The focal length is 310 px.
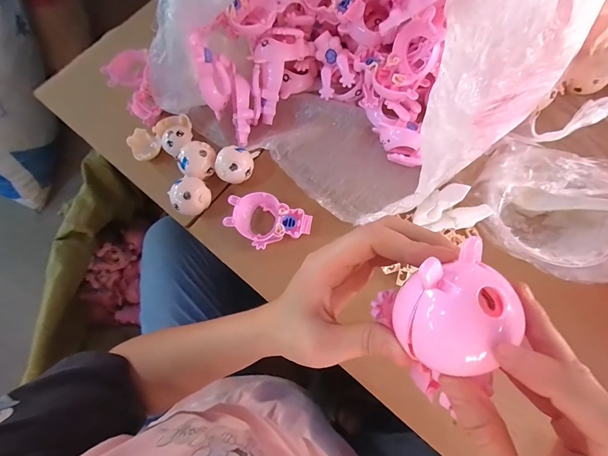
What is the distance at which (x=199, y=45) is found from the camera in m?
0.38

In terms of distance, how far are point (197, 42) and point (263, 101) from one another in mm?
103

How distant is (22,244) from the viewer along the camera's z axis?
1.01 m

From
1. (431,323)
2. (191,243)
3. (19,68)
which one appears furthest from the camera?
(19,68)

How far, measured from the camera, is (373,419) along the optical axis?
0.56 metres

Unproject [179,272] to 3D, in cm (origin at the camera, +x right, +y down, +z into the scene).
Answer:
(-20.1, 7.2, 49.9)

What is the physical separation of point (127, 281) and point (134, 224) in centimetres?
14.7

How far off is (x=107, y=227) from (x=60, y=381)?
580mm

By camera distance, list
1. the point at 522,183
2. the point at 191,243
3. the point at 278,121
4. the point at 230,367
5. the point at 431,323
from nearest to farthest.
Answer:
the point at 431,323 → the point at 230,367 → the point at 522,183 → the point at 278,121 → the point at 191,243

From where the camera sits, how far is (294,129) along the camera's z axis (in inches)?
17.47

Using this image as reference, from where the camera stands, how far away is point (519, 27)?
0.649 ft

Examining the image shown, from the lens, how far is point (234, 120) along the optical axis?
0.42m

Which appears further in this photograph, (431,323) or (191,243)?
(191,243)

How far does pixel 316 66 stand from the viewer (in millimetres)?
447

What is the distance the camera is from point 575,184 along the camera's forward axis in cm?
35.2

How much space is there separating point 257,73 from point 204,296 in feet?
1.11

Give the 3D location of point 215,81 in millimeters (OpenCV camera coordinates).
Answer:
(-116, -192, 405)

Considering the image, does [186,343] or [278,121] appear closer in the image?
[186,343]

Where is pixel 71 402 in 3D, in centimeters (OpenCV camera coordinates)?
(-17.3, 13.0, 23.0)

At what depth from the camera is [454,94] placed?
219 millimetres

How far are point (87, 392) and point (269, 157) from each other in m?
0.32

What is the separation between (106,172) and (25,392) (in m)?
0.49
